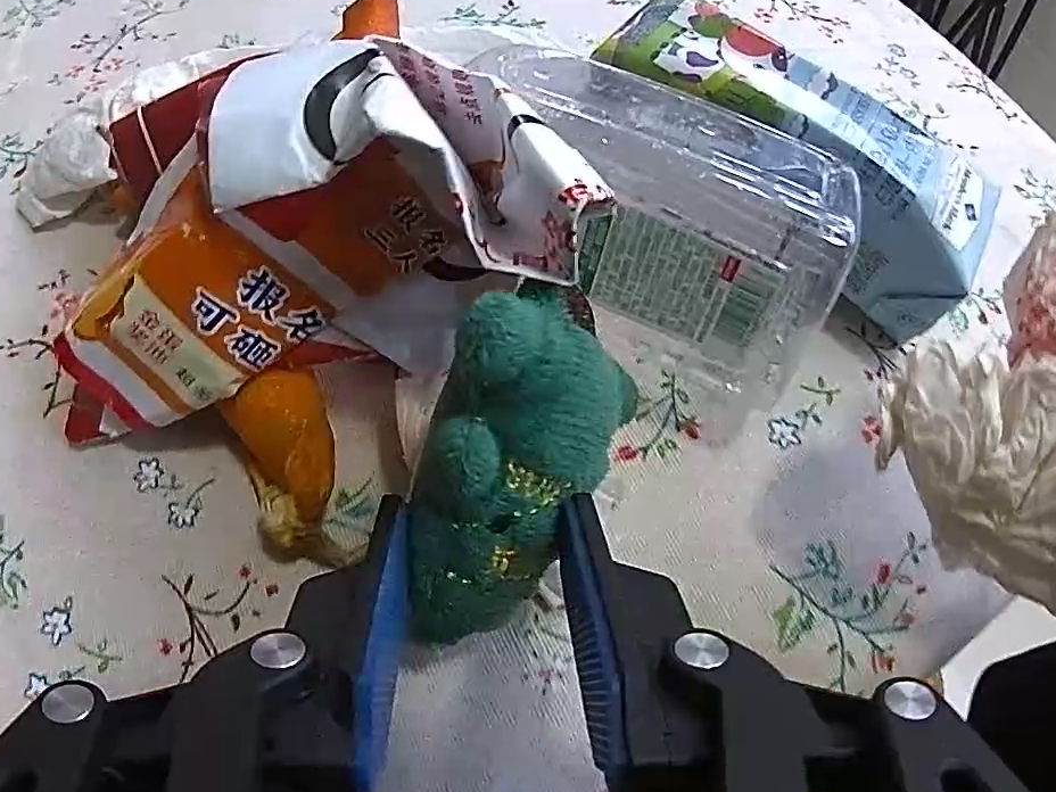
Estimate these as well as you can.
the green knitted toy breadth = 2.6 centimetres
